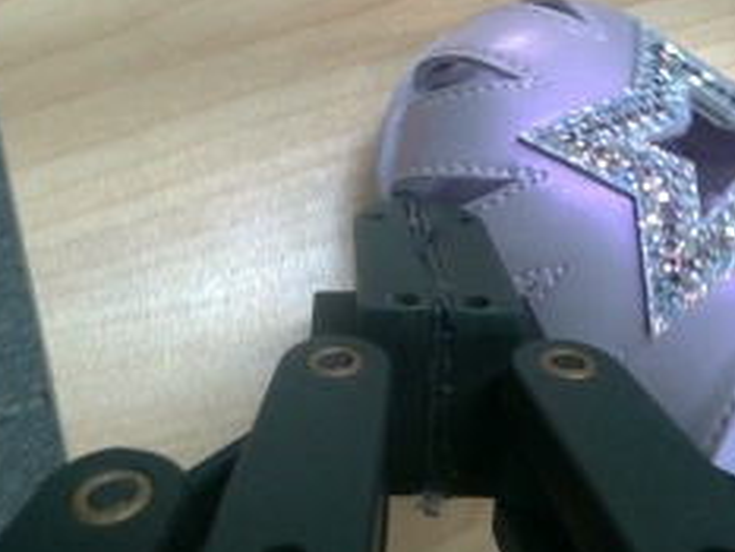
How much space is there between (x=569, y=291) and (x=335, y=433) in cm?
4.9

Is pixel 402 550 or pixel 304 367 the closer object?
pixel 304 367

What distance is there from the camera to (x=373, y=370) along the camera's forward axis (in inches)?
2.94

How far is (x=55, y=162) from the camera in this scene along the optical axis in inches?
4.81

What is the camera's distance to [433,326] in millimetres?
81

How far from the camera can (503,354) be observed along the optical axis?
0.08 m

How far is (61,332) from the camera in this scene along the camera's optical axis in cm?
11.4

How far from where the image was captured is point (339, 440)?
0.211 ft

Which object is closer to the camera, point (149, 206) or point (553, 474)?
point (553, 474)

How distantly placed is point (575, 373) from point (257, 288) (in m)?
0.06

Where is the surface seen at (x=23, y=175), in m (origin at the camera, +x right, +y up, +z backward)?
(-0.061, 0.018, -0.121)

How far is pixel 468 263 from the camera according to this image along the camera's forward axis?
0.09 metres

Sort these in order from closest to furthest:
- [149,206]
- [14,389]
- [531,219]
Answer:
[531,219] → [149,206] → [14,389]

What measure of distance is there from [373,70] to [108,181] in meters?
0.06

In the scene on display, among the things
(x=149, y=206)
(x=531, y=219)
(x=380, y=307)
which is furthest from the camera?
(x=149, y=206)

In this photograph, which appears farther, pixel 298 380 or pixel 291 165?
pixel 291 165

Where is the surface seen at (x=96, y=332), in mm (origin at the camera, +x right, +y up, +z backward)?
(-46, -10, -115)

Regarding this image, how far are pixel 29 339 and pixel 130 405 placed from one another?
0.67 metres

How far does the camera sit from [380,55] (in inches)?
5.63

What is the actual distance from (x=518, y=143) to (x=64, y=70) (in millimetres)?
85

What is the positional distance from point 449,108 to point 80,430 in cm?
8.1

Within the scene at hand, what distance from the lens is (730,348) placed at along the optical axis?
0.10 meters

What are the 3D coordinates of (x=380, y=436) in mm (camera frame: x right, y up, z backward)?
(1, -15, -65)
